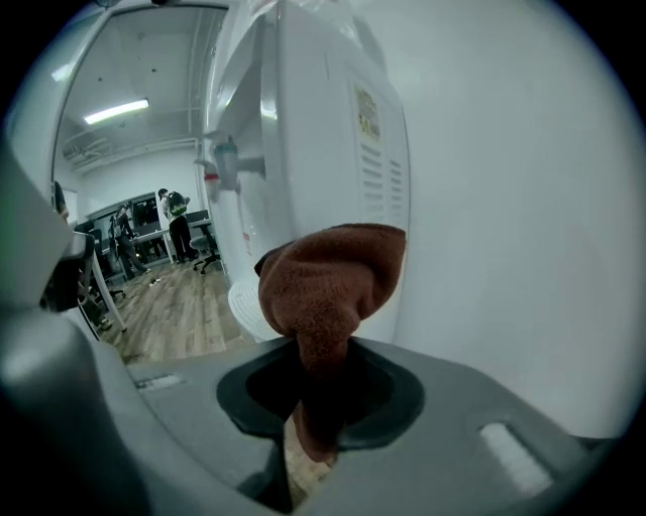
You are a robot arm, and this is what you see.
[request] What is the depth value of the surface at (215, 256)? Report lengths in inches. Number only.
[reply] 82.3
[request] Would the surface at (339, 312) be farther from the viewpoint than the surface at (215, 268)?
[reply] Nope
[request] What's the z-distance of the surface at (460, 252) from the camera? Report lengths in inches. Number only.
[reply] 8.8
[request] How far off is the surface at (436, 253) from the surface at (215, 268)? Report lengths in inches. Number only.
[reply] 97.7
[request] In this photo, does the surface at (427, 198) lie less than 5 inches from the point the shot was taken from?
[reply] Nope
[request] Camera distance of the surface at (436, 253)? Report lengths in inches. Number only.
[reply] 10.1
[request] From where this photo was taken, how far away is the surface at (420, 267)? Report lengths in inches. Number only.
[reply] 11.2
